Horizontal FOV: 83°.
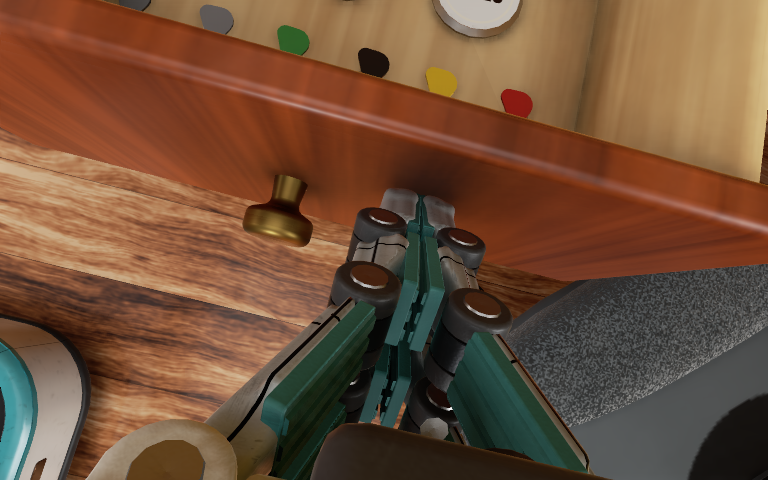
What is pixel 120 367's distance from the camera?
771mm

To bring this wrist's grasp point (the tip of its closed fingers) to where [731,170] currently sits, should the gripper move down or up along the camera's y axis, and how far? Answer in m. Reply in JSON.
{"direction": "up", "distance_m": 0.034}

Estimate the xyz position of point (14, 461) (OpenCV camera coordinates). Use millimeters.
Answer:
(-479, 287, 566)

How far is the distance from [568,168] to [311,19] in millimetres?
205

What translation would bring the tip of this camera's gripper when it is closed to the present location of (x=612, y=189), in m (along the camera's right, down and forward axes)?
(0.053, -0.025, -0.036)

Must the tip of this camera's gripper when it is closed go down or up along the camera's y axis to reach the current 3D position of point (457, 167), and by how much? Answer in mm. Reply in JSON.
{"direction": "up", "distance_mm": 32}

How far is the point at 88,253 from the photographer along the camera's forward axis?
793 mm

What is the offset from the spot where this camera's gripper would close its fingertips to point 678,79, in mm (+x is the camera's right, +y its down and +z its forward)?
(114, -77, 28)

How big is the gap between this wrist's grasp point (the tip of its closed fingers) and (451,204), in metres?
0.03

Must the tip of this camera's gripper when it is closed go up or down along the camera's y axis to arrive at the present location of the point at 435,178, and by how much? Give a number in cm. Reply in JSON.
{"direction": "up", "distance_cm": 3.0}

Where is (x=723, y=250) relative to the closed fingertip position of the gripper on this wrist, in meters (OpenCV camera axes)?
(0.099, -0.008, -0.014)

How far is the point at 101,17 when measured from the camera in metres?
0.11

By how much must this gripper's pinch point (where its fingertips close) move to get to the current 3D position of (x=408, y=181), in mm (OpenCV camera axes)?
(2, -31, -5)

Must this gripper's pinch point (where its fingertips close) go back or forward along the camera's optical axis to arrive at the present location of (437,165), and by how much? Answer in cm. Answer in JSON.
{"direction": "back", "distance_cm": 2.6}

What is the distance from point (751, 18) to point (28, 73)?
0.23 m

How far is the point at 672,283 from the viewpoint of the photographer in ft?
1.22

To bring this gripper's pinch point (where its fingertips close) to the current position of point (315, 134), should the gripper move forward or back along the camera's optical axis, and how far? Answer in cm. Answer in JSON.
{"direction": "back", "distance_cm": 2.7}

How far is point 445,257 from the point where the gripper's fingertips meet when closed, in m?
0.04

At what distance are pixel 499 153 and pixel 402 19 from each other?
0.622 ft

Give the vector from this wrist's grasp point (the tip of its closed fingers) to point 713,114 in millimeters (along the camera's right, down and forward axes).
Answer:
(110, -56, 4)
